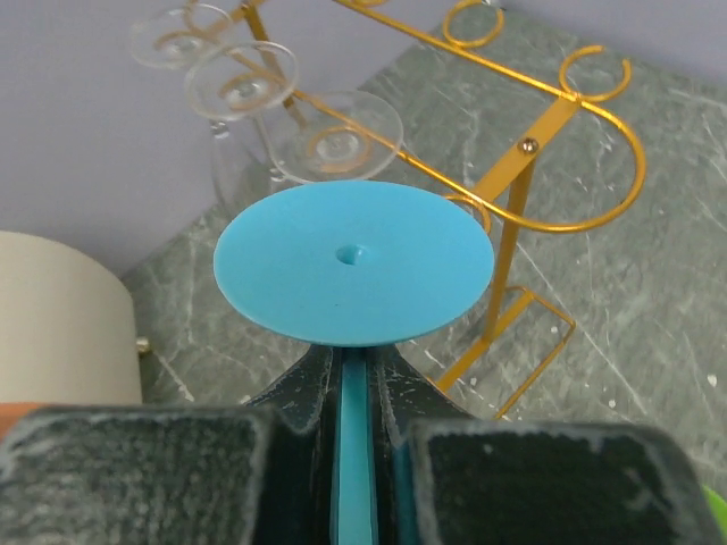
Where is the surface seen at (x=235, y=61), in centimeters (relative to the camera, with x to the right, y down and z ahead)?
(-8.0, -13.4, 27.8)

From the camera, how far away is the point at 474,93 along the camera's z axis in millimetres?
713

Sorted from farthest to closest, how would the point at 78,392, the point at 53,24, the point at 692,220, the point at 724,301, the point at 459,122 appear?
the point at 459,122
the point at 692,220
the point at 724,301
the point at 53,24
the point at 78,392

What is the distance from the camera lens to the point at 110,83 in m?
0.470

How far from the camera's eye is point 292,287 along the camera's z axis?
11.0cm

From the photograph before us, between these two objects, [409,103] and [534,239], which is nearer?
[534,239]

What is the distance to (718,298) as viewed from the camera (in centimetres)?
49.9

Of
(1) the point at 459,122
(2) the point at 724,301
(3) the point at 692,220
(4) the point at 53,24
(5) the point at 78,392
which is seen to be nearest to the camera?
(5) the point at 78,392

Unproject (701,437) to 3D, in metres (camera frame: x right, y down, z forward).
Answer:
(0.334, 0.160, 0.434)

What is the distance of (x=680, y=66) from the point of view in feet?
2.328

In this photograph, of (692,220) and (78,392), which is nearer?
(78,392)

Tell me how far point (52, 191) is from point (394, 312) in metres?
0.532

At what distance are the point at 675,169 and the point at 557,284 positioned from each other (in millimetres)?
248

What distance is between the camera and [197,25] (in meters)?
0.307

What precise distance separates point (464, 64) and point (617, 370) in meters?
0.548

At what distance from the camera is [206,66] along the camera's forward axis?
0.276 m

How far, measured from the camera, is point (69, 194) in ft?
1.663

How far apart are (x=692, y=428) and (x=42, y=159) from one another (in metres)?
0.721

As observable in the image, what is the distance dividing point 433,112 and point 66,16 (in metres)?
0.487

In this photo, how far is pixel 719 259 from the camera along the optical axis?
0.521 m

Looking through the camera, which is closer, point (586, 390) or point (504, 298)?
point (586, 390)

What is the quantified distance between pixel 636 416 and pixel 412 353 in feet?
0.780

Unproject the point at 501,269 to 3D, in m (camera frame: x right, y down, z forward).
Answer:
(0.101, -0.004, 0.324)
